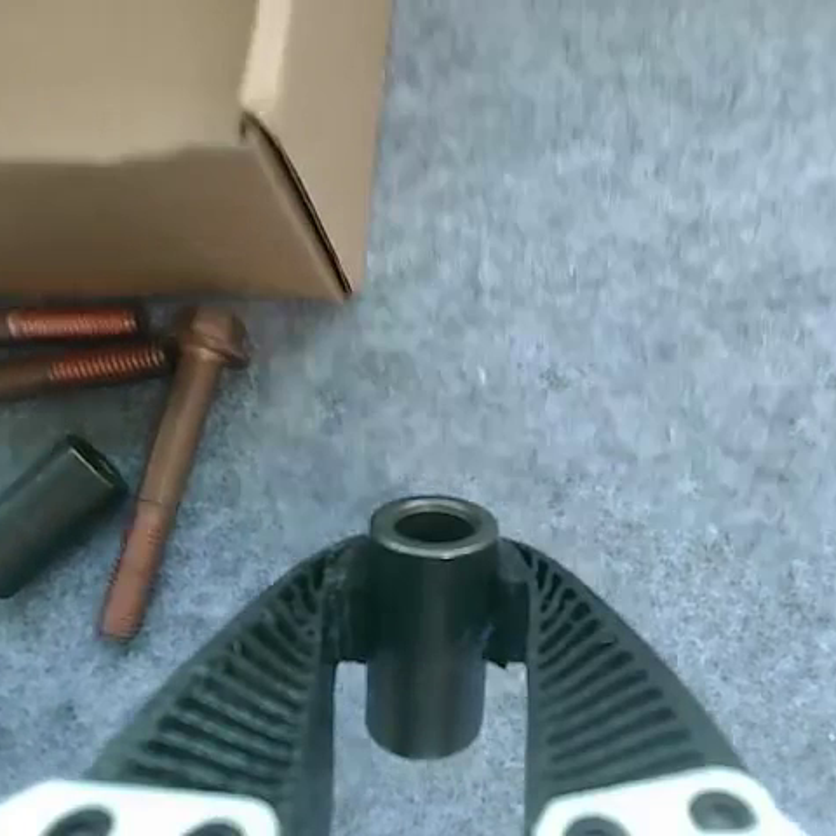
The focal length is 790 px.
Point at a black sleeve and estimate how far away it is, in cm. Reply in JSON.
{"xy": [425, 612], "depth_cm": 11.0}
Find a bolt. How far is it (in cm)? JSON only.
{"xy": [162, 462], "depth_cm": 17.3}
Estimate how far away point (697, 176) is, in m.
0.197
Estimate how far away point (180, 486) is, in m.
0.174
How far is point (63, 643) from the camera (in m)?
0.169
